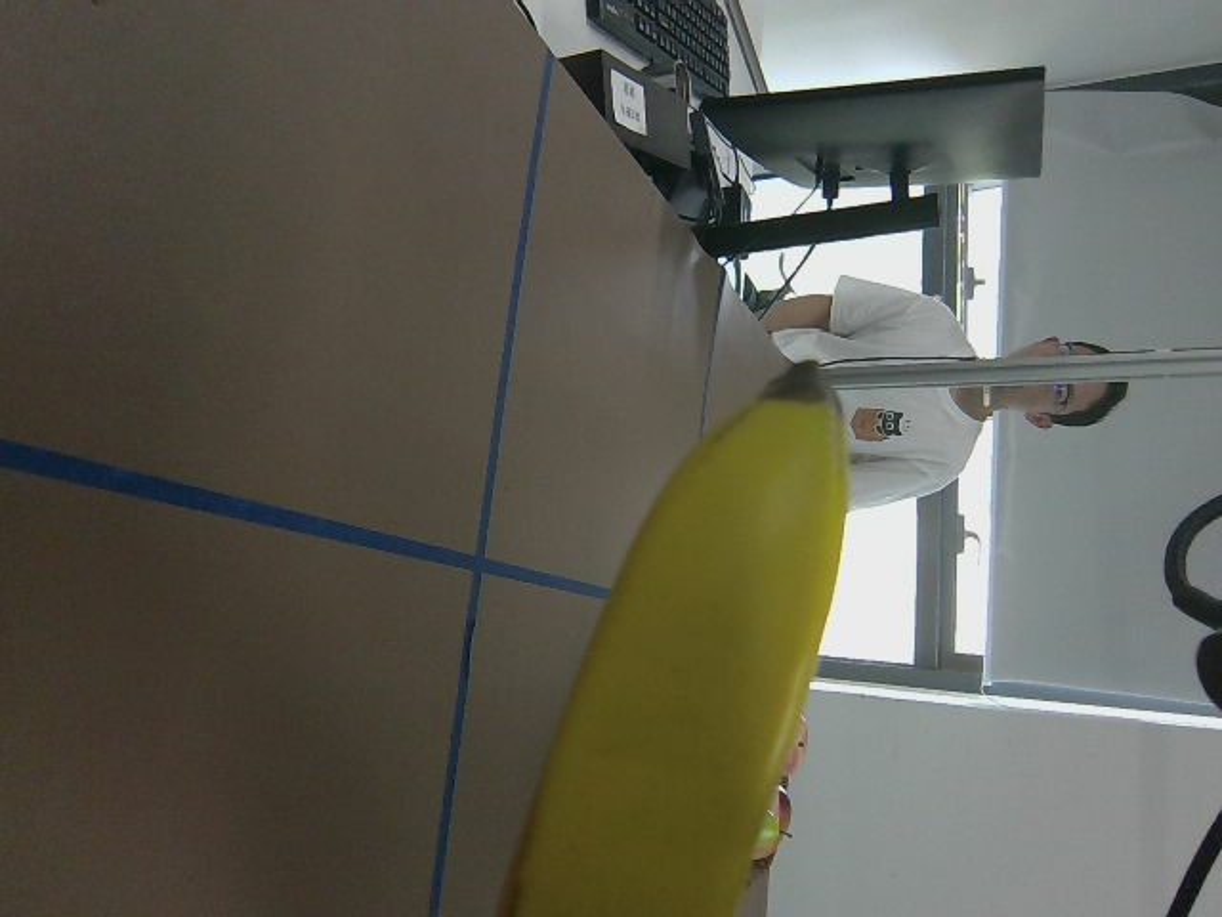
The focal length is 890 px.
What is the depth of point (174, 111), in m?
0.39
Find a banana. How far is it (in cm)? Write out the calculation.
Location: (673, 746)
Edges: (603, 621), (807, 691)
Span in pixels = √((807 - 603)² + (691 - 621)²) = 216 px
Physical span ≈ 3.3 cm
Depth = focal length · physical span / span in pixels = 890 · 3.3 / 216 = 13.6 cm
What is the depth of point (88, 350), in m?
0.36
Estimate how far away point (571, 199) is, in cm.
72.2
